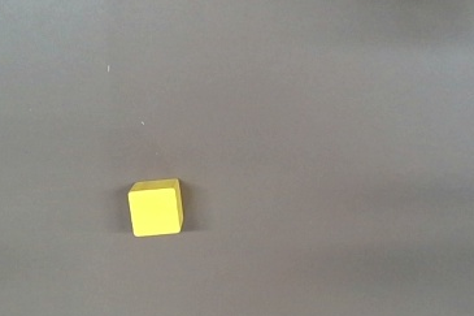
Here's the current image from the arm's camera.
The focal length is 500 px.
Side to side, the width of the yellow block is about 0.06 m.
